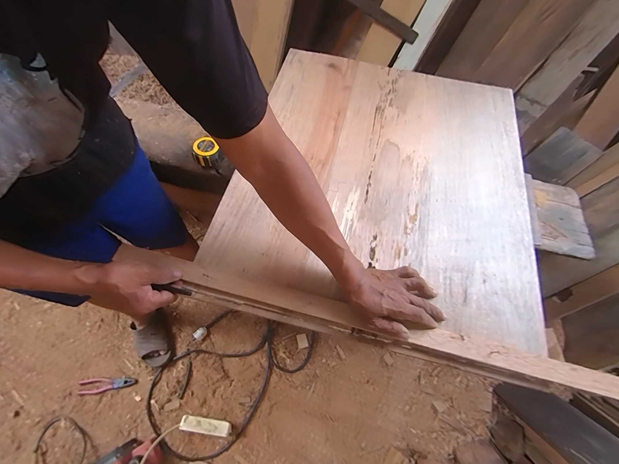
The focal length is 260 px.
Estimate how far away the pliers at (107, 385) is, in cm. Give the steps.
Edges: (78, 390), (137, 383)
Real span across the view ≈ 20.8 cm
Apparent span = √((137 − 78)² + (390 − 383)²) = 59 px
Distance = focal length × real span / apparent span = 260 × 20.8 / 59 = 91.7 cm
